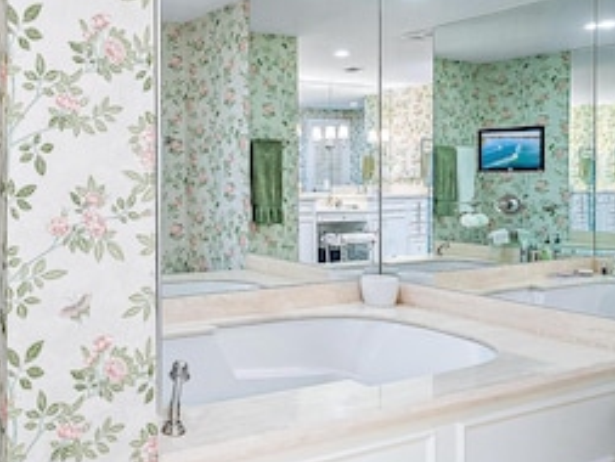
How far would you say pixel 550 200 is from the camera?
3.25 m

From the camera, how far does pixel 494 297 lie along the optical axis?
3236 mm

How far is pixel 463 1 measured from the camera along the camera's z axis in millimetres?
3450

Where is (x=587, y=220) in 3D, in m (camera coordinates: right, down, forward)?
(1.08, -0.06, 3.12)

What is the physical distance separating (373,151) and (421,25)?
66cm

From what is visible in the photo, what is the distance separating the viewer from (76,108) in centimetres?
131

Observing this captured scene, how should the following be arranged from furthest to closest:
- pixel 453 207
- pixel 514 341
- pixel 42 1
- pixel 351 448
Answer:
pixel 453 207 → pixel 514 341 → pixel 351 448 → pixel 42 1

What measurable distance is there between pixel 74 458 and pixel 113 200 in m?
0.56

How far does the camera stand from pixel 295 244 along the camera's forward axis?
10.8 ft

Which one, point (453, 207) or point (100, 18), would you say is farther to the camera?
point (453, 207)

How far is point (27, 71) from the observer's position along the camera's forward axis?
48.5 inches

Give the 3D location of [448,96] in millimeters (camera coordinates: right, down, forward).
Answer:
(640, -671, 3485)

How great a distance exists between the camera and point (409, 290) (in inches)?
138

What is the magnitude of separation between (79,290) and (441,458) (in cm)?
132

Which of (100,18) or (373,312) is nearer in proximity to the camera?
(100,18)

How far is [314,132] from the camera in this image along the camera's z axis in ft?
10.9

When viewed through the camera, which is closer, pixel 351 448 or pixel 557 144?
pixel 351 448

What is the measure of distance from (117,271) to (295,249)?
192cm

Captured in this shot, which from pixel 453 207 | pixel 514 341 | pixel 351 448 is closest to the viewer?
pixel 351 448

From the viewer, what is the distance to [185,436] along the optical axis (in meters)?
1.67

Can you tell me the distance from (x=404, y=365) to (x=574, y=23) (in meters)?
1.62

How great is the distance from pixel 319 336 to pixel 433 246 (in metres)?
0.79

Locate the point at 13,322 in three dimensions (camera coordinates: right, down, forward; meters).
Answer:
(-0.59, 0.19, 1.25)
